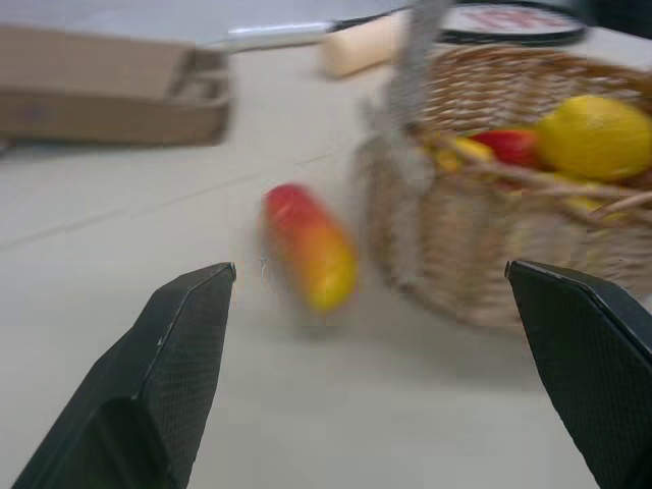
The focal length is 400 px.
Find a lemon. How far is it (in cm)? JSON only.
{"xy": [596, 138], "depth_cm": 24.9}
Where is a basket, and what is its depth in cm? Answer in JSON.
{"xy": [444, 231], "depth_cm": 20.7}
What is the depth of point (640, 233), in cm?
16.4
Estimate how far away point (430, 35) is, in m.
0.181
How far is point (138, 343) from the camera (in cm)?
6.3
